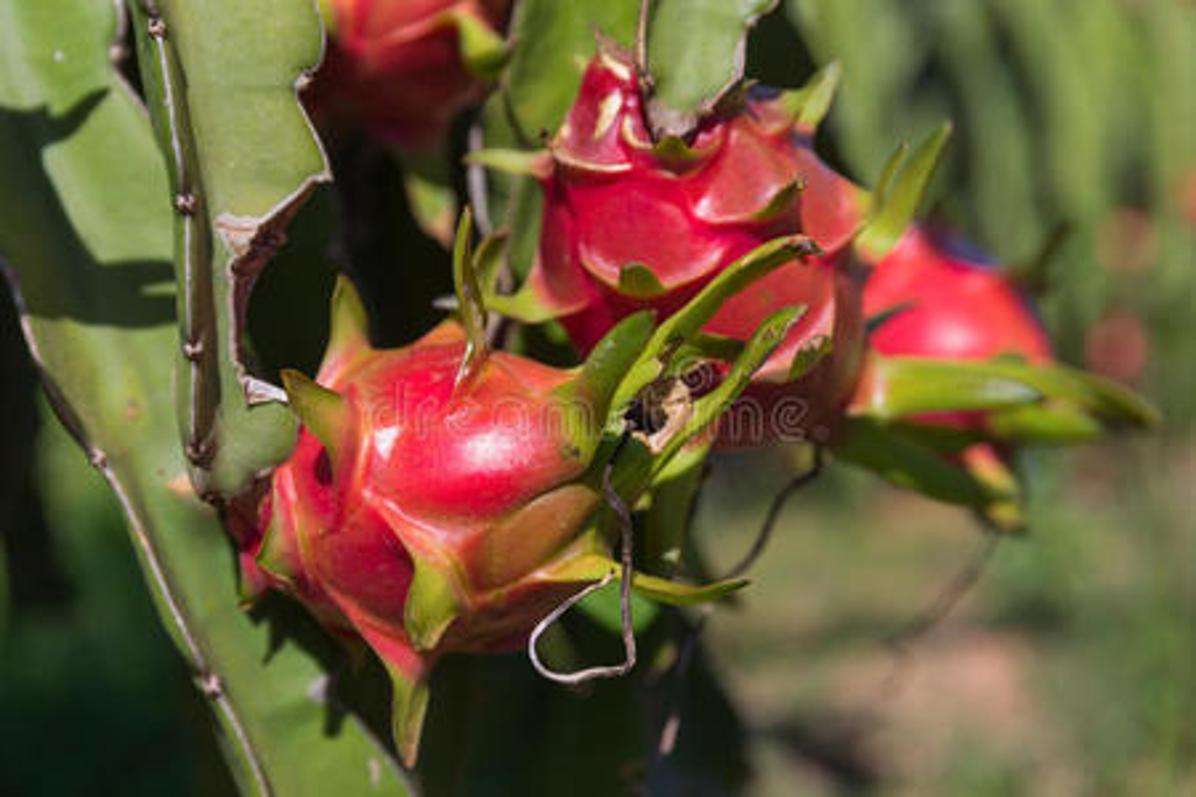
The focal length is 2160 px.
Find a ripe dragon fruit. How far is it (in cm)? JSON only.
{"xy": [474, 479], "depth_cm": 51.0}
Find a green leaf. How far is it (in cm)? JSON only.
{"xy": [705, 309], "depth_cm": 52.1}
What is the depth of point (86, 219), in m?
0.583
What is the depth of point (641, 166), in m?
0.548
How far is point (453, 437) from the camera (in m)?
0.515
